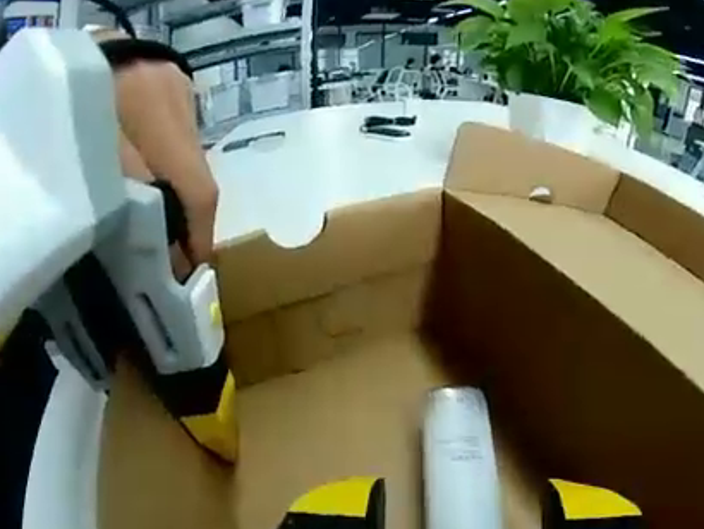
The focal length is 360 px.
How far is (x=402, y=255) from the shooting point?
0.187 meters

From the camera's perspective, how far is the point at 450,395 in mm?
143

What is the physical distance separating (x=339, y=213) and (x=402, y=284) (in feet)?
0.182

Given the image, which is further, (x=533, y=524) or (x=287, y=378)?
(x=287, y=378)

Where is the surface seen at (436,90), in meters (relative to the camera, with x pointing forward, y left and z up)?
(5.176, -1.159, 2.800)

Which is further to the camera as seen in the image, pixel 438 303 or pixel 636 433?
pixel 438 303

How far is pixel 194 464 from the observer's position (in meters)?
0.125

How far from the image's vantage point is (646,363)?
7.6 centimetres

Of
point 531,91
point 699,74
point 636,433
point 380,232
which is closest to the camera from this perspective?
point 636,433

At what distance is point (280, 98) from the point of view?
84.56 inches

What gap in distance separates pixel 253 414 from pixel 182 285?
100 mm

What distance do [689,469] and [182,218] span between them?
0.182m

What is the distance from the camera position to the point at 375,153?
63.2cm

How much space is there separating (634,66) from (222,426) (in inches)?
23.56

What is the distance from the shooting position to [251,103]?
6.956 ft

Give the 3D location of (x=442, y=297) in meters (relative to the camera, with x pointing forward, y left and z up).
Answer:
(0.203, -0.052, -0.019)

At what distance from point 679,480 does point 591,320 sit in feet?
0.203

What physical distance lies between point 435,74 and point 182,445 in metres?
6.054

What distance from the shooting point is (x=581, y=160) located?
7.89 inches

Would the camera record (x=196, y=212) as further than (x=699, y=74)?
No

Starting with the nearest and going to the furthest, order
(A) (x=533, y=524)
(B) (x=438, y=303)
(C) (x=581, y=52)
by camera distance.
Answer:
(A) (x=533, y=524) < (B) (x=438, y=303) < (C) (x=581, y=52)

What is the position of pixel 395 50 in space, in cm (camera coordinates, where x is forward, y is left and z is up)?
(514.0, -46.3, 348.9)

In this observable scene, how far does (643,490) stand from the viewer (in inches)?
2.86
